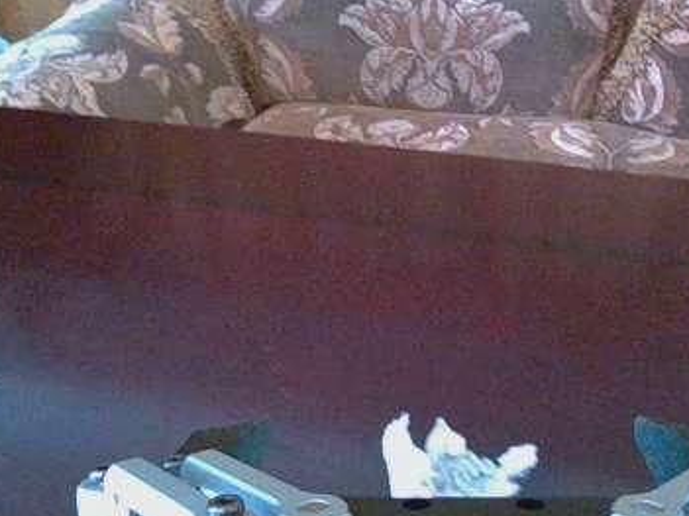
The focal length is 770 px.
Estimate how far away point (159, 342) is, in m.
0.310
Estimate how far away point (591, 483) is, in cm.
25.0
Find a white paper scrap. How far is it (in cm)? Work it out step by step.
Location: (454, 460)
Opposite edges: (383, 457), (538, 457)
Span in pixels = 538 − 383 = 155 px
Actual span ≈ 5.1 cm
Depth = focal length × actual span ÷ span in pixels = 770 × 5.1 ÷ 155 = 25.3 cm
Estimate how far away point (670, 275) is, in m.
0.332
